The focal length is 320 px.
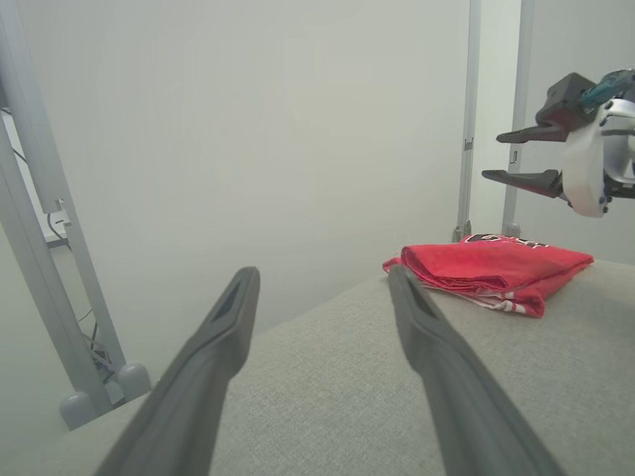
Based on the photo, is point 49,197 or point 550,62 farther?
point 550,62

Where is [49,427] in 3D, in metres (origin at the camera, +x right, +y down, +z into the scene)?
(-0.372, 0.263, 0.434)

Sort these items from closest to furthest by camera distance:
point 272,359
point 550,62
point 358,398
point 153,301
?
point 358,398 → point 272,359 → point 153,301 → point 550,62

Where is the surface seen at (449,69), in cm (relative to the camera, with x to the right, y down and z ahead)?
(35.2, -45.0, 86.5)

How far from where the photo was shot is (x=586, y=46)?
0.719m

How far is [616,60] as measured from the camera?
0.680 meters

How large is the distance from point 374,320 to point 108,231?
0.381 m

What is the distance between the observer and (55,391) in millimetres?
435

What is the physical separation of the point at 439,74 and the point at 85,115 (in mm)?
791

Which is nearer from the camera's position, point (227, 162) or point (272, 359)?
point (272, 359)

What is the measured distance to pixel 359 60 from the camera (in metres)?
0.675

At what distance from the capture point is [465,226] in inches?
41.42

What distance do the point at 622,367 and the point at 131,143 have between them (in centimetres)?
58.5

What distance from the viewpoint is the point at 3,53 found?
362 mm

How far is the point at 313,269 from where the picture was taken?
700 mm

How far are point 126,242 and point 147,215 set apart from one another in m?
0.048

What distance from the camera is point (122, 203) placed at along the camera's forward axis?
46.0 centimetres

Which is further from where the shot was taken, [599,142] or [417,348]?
[599,142]

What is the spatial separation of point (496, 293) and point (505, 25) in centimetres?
90.0

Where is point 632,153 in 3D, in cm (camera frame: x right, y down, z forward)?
(29.6, -8.0, 28.7)

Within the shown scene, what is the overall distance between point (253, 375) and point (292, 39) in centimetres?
55.4

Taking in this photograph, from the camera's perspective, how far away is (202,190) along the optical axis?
52.6 cm

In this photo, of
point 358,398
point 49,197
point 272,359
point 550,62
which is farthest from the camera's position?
point 550,62
